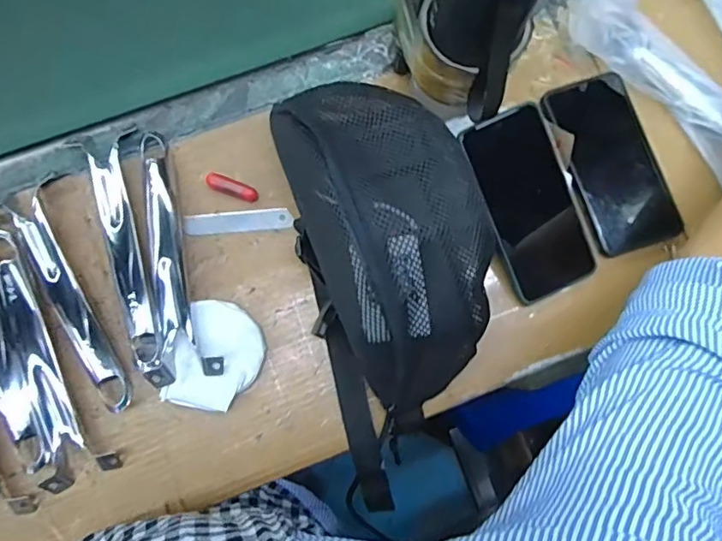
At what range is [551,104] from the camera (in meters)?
0.509

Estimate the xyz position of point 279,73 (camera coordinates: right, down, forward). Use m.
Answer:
(-0.077, -0.186, 0.502)

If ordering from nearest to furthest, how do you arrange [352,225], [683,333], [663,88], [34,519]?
[683,333] < [352,225] < [34,519] < [663,88]

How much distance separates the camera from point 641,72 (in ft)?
1.634

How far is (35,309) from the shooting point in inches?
17.45

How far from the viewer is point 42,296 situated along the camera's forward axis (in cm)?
44.5

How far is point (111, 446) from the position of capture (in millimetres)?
445

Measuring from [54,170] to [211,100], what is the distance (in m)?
0.154

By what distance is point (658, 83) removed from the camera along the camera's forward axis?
0.499 m

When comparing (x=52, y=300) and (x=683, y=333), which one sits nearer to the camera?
(x=683, y=333)

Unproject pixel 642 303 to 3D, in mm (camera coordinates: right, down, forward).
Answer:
(183, 22, 354)

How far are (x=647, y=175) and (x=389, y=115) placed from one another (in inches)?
9.69

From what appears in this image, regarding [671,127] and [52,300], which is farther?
[671,127]

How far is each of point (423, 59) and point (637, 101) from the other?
9.15 inches

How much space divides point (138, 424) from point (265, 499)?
0.137 m

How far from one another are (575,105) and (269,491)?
46.6 cm

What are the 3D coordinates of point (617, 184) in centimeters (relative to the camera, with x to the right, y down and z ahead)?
(23.7, -8.0, 50.2)

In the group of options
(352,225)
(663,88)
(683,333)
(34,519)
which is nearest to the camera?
(683,333)

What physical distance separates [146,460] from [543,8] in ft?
1.840

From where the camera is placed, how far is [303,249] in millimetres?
447

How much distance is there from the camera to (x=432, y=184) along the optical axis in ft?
1.452

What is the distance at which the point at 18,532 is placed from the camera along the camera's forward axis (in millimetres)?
433
